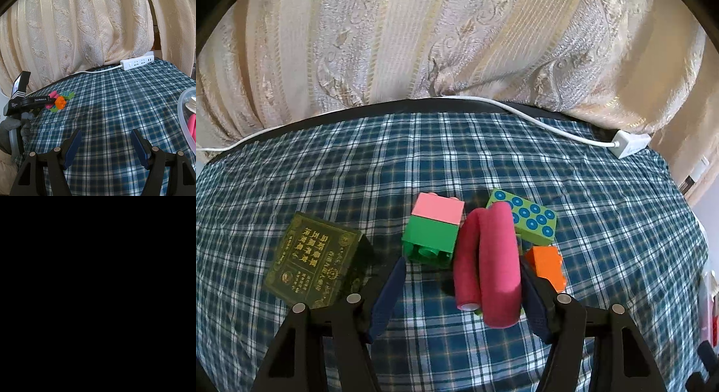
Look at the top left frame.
Q1. Tell me how far into the scene the point at (119, 126) sits, measured from the camera.
A1. 18.1 cm

Q2. The white power strip at (136, 62) closer than 20 cm to the lens?
A2. No

Q3. Is the point at (120, 185) further away from the camera than the point at (53, 90)?
A3. No

